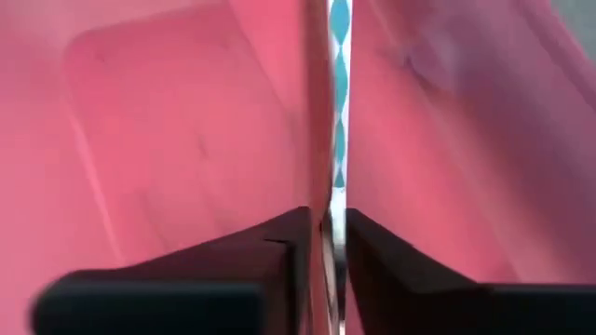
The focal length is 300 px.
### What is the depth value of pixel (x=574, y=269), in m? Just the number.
0.133

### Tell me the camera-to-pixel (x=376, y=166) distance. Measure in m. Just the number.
0.149

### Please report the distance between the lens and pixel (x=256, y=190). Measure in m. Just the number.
0.139

